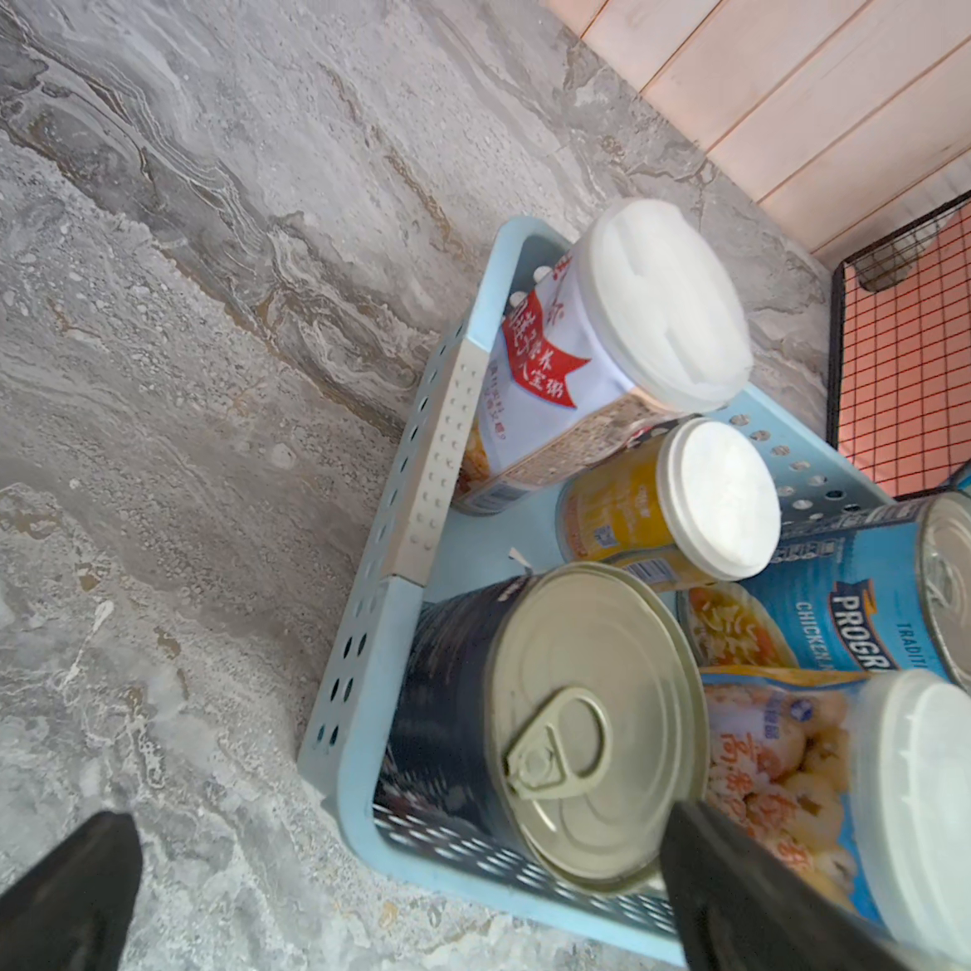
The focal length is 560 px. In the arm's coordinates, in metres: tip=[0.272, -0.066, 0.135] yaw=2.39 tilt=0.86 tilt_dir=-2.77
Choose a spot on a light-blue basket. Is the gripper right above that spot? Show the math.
Light-blue basket: pixel (402, 572)
Spot straight below the gripper: (254, 747)
Error right in the image: about 0.025 m
Error up in the image: about 0.049 m
Image right, in the arm's axes = (cos(yaw), sin(yaw)) = (cos(2.39), sin(2.39)) = (-0.731, 0.683)
Image up, in the arm's axes = (-sin(yaw), cos(yaw)) = (-0.683, -0.731)
Move = error right * image right + error up * image up = 0.025 * (-0.731, 0.683) + 0.049 * (-0.683, -0.731) = (-0.052, -0.019) m
Target = tip + move = (0.272, -0.066) + (-0.052, -0.019) = (0.220, -0.085) m
Length of the move = sqrt((-0.052)^2 + (-0.019)^2) = 0.055 m
Lined up (within 0.02 m)? 0.055 >= 0.02, so no
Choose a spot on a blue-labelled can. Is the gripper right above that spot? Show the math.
Blue-labelled can: pixel (551, 720)
Spot straight below the gripper: (254, 747)
Error right in the image: about 0.059 m
Error up in the image: about 0.011 m
Image right, in the arm's axes = (cos(yaw), sin(yaw)) = (cos(2.39), sin(2.39)) = (-0.731, 0.683)
Image up, in the arm's axes = (-sin(yaw), cos(yaw)) = (-0.683, -0.731)
Move = error right * image right + error up * image up = 0.059 * (-0.731, 0.683) + 0.011 * (-0.683, -0.731) = (-0.051, 0.032) m
Target = tip + move = (0.272, -0.066) + (-0.051, 0.032) = (0.221, -0.034) m
Length of the move = sqrt((-0.051)^2 + 0.032^2) = 0.060 m
Lined up (within 0.02 m)? 0.060 >= 0.02, so no
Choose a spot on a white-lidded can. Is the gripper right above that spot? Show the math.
White-lidded can: pixel (623, 350)
Spot straight below the gripper: (254, 747)
Error right in the image: about 0.069 m
Error up in the image: about 0.103 m
Image right, in the arm's axes = (cos(yaw), sin(yaw)) = (cos(2.39), sin(2.39)) = (-0.731, 0.683)
Image up, in the arm's axes = (-sin(yaw), cos(yaw)) = (-0.683, -0.731)
Move = error right * image right + error up * image up = 0.069 * (-0.731, 0.683) + 0.103 * (-0.683, -0.731) = (-0.121, -0.028) m
Target = tip + move = (0.272, -0.066) + (-0.121, -0.028) = (0.151, -0.094) m
Length of the move = sqrt((-0.121)^2 + (-0.028)^2) = 0.124 m
Lined up (within 0.02 m)? 0.124 >= 0.02, so no
